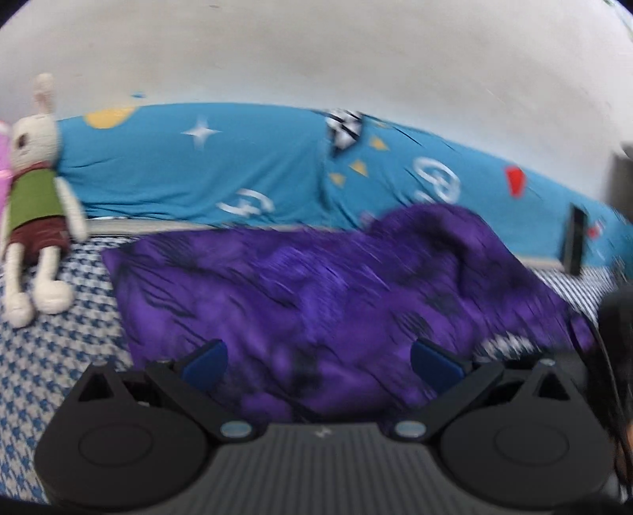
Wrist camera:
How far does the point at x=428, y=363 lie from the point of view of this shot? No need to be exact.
12 centimeters.
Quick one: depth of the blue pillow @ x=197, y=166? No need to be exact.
37 centimeters.
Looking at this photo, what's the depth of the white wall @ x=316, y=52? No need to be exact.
38 centimeters.
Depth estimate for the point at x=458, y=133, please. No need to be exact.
48 centimeters.
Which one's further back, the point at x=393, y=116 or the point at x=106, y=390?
The point at x=393, y=116.
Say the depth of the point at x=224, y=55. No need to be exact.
37 centimeters.
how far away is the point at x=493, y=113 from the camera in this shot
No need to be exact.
45 centimeters.
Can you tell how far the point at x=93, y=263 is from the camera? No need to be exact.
30 centimeters.
